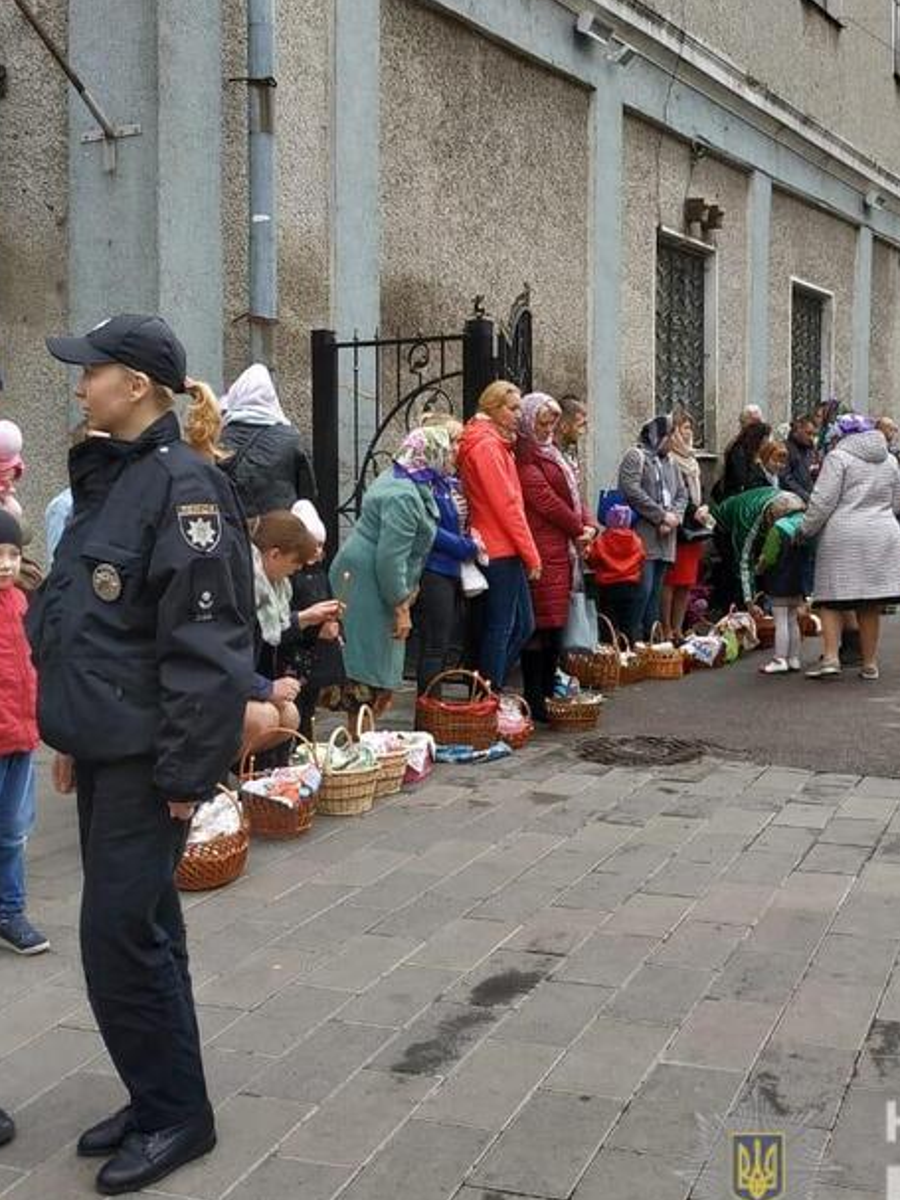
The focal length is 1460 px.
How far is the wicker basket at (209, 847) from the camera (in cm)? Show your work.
Opposite edges: (232, 790), (202, 892)
Physical size ≈ 36.4 cm
Size in the image = √((232 - 202)² + (892 - 790)²) = 106 px
Distance from the camera = focal length × physical size / size in the image = 1460 × 36.4 / 106 = 501.4 cm
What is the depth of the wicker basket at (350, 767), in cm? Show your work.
Opposite edges: (342, 727), (342, 817)
Physical size ≈ 36.9 cm
Size in the image = 817 - 727 = 90 px
Distance from the camera = focal length × physical size / size in the image = 1460 × 36.9 / 90 = 598.6 cm
